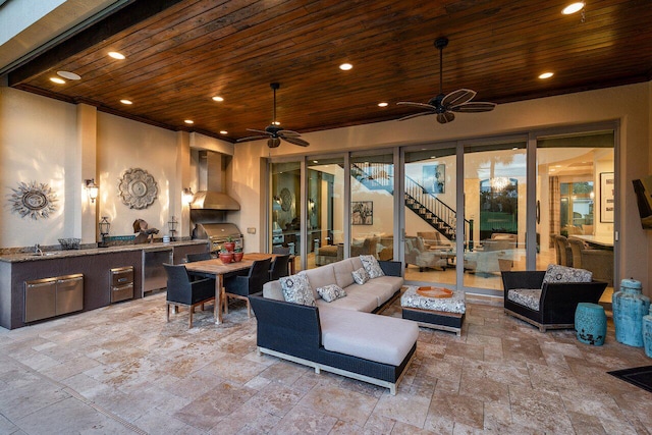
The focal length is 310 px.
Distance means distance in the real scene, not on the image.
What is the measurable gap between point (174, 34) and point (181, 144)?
3901 mm

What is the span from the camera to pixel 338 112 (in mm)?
5832

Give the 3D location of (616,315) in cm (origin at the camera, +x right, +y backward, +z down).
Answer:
(347, -368, 117)

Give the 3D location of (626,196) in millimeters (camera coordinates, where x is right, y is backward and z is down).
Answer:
(4319, -4438, -308)

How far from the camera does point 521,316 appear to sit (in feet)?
14.1

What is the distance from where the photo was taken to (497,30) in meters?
3.16

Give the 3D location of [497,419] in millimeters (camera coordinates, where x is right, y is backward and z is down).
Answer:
(1256, -2256, 1476)

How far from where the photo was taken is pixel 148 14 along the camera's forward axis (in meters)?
2.93

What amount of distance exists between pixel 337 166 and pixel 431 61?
346 centimetres

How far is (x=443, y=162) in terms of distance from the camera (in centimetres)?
594

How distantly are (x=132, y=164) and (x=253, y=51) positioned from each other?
3.98m

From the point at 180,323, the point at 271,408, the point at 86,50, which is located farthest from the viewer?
the point at 180,323

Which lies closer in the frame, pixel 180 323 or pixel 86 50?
pixel 86 50

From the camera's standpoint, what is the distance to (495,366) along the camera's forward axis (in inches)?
120

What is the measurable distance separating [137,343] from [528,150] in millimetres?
6431

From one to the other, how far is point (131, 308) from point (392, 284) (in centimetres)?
422

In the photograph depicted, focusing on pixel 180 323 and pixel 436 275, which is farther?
pixel 436 275

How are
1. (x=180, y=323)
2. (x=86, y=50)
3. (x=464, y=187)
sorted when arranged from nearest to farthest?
(x=86, y=50), (x=180, y=323), (x=464, y=187)

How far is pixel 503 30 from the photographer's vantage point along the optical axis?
3160 millimetres

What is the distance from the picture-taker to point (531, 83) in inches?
177

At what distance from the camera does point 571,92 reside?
4668mm

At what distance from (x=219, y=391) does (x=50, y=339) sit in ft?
8.75

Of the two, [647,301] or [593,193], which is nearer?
[647,301]
